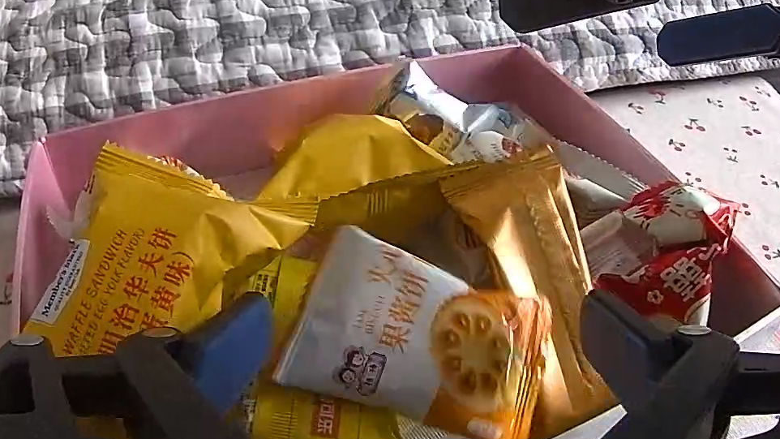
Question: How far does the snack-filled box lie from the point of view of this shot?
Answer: 276 mm

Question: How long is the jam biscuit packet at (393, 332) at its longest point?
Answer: 66 mm

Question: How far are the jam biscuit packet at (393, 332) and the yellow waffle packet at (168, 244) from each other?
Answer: 61 mm

